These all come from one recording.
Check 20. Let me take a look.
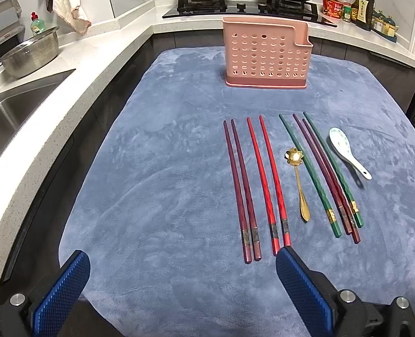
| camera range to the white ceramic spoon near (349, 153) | 32 centimetres |
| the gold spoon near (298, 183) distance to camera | 31 centimetres |
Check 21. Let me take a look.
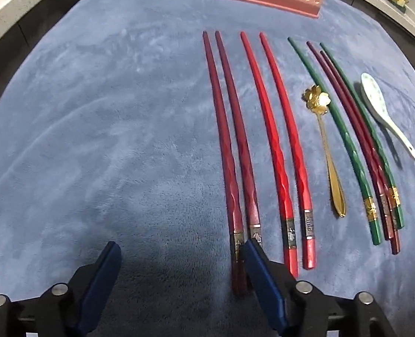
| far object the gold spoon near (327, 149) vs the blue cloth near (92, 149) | The gold spoon |
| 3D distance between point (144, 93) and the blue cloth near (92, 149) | 6 centimetres |
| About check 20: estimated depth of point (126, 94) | 61 centimetres |
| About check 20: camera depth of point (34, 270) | 25 centimetres |
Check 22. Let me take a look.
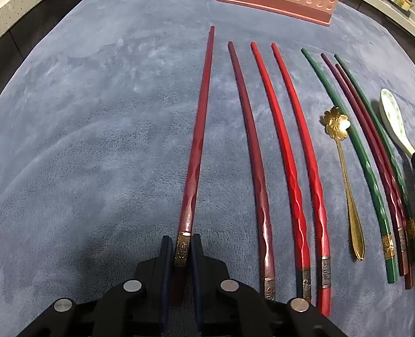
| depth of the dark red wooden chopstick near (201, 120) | 16 centimetres |
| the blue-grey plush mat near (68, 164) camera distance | 13 centimetres |
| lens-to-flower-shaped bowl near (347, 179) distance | 15 centimetres |
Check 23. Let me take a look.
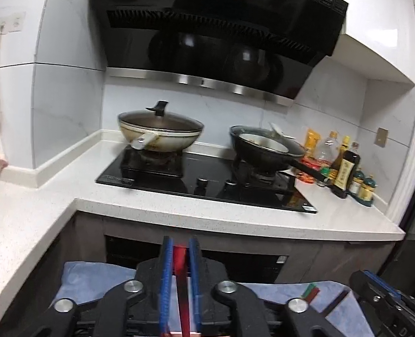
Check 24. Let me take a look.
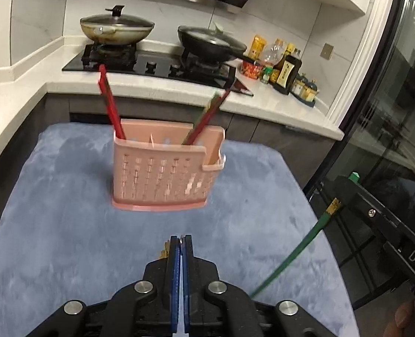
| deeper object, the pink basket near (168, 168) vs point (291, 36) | Point (291, 36) |
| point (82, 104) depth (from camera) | 67 centimetres |
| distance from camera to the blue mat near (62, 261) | 27 centimetres |
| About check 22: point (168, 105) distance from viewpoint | 16 centimetres |
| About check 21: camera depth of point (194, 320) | 11 centimetres |
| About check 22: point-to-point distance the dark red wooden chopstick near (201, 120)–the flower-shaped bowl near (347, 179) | 12 centimetres |
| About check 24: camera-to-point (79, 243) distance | 31 centimetres |
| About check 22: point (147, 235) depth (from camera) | 12 centimetres |
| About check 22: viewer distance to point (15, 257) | 10 centimetres |
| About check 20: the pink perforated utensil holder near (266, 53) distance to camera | 41 centimetres |
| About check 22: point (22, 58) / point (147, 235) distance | 35 centimetres |
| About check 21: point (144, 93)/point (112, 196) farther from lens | Point (144, 93) |
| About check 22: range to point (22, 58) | 24 centimetres |
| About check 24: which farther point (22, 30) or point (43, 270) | Point (22, 30) |
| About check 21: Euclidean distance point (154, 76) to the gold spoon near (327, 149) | 16 centimetres |
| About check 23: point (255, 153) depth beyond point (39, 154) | 27 centimetres |
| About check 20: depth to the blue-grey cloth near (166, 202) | 30 centimetres |
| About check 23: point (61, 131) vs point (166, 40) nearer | Point (61, 131) |
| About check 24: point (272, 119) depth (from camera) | 88 centimetres |
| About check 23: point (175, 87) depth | 103 centimetres |
